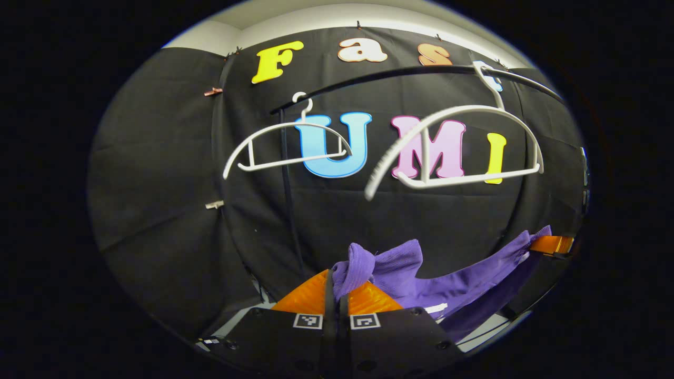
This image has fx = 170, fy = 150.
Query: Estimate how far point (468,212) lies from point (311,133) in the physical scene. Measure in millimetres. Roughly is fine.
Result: 810 mm
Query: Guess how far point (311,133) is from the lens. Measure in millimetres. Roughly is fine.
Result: 674 mm
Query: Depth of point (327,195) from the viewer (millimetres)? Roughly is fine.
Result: 719 mm
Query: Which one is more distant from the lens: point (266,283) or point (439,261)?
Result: point (266,283)
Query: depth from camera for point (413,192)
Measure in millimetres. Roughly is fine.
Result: 634 mm
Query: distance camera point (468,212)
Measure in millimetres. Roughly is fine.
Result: 591 mm
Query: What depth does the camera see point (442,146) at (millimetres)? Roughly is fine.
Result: 561 mm
